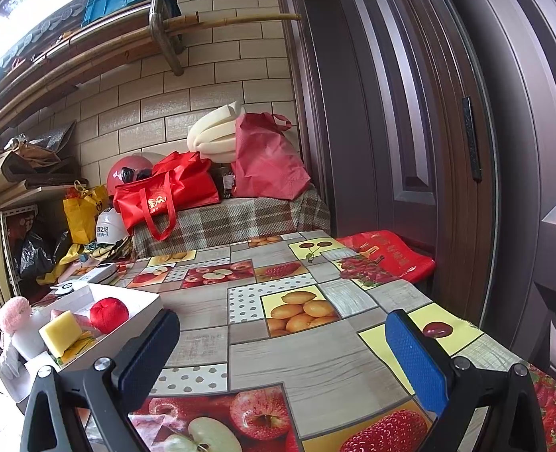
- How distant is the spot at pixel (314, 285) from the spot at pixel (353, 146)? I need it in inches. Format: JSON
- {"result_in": 24.3}
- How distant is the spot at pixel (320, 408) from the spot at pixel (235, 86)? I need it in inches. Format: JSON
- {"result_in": 51.1}
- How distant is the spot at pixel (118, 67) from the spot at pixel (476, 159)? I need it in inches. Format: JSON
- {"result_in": 63.0}
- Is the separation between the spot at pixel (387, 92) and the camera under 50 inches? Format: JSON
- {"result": true}
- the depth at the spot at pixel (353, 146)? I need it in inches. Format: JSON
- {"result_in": 33.1}
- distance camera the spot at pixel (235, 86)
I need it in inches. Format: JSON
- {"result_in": 43.2}
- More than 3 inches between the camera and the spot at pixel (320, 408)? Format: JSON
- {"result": true}
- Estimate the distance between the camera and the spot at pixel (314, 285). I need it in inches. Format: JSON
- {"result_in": 16.4}
